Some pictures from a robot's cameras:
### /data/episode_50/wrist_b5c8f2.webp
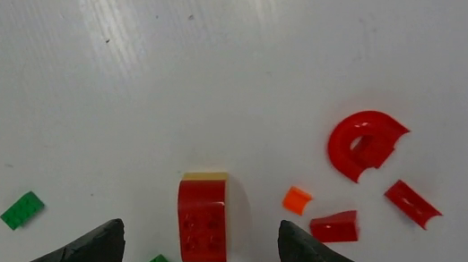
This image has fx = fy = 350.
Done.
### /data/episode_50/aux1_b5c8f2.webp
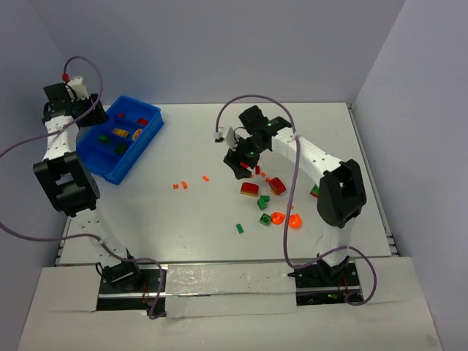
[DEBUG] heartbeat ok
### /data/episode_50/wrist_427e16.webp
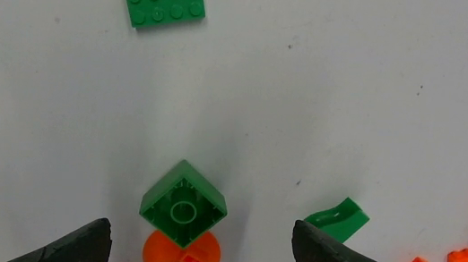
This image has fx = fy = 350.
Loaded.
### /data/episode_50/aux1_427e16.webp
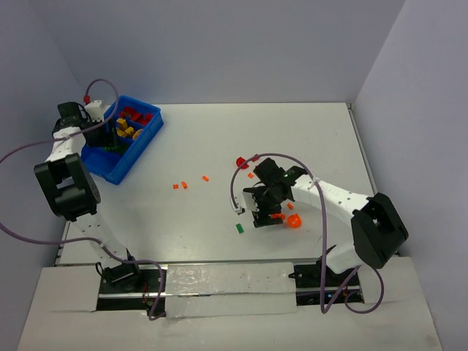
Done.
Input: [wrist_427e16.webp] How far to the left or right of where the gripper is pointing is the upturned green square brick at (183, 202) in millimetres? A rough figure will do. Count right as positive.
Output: -9
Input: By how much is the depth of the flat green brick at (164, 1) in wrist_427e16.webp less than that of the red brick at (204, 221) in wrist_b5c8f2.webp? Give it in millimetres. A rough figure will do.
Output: 90
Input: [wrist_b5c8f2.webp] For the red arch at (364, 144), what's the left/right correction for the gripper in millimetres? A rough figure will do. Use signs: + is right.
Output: 107
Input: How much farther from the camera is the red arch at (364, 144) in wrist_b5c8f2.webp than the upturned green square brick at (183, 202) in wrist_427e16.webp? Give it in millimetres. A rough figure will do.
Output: 62
